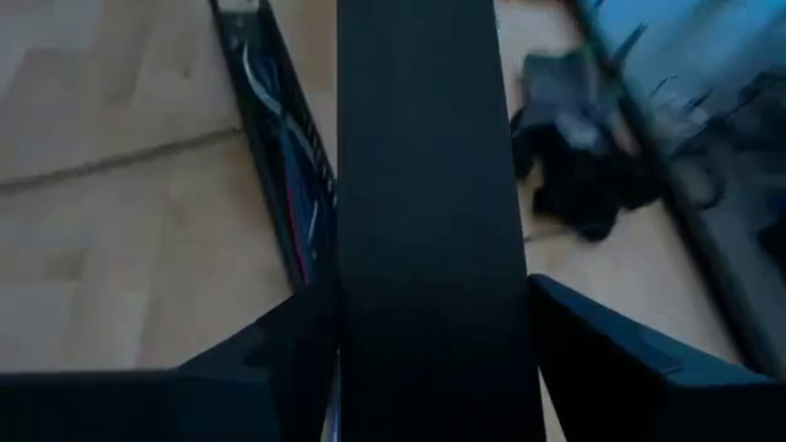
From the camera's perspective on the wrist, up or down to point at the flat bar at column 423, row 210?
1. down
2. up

2.

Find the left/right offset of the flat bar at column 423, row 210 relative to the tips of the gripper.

0.003 m to the left

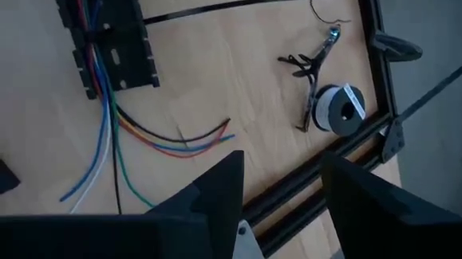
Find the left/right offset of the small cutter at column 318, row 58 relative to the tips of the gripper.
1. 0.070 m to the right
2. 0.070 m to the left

1.

